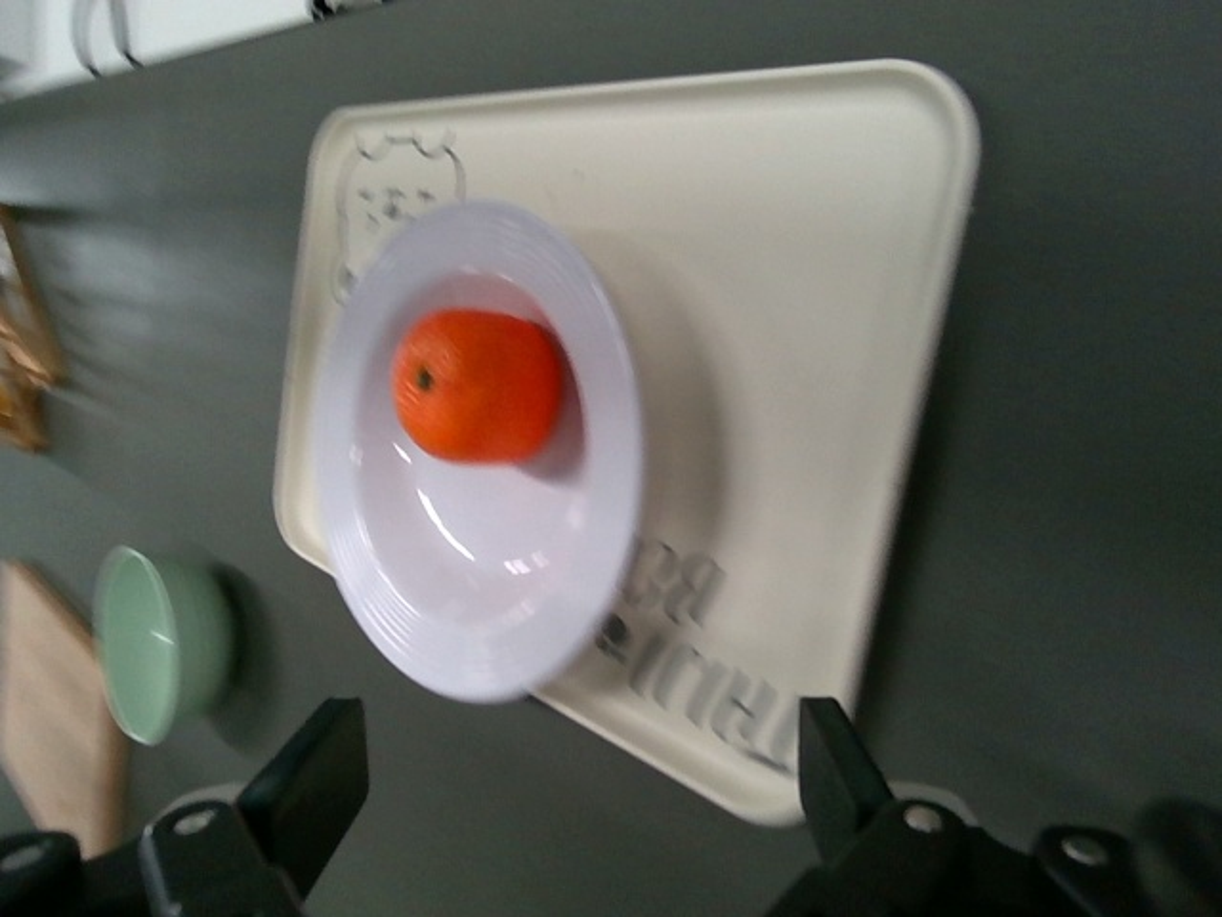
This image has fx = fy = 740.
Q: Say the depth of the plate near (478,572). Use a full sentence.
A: The plate near (478,572) is at a depth of 37.2 centimeters.
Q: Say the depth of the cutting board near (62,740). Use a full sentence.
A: The cutting board near (62,740) is at a depth of 73.9 centimeters.
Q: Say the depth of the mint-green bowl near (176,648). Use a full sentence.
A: The mint-green bowl near (176,648) is at a depth of 47.6 centimeters.
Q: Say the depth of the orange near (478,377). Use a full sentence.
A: The orange near (478,377) is at a depth of 29.3 centimeters.
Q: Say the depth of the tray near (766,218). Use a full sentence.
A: The tray near (766,218) is at a depth of 27.3 centimeters.
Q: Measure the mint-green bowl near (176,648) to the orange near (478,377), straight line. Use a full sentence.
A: The segment joining the mint-green bowl near (176,648) and the orange near (478,377) has a length of 33.3 centimeters.
